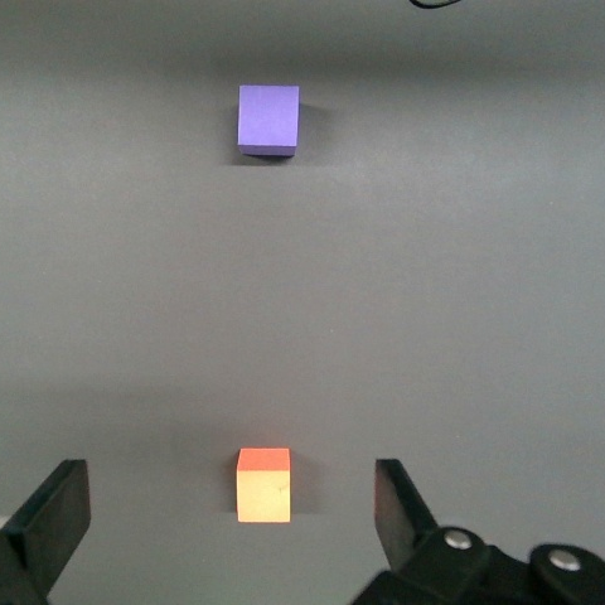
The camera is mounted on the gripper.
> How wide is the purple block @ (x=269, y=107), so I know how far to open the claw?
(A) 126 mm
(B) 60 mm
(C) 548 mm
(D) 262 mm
B
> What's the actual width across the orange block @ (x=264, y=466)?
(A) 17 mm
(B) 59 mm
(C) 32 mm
B
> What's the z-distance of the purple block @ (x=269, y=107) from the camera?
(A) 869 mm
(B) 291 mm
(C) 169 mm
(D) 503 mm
D
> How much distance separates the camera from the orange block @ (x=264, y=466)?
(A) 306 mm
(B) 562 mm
B
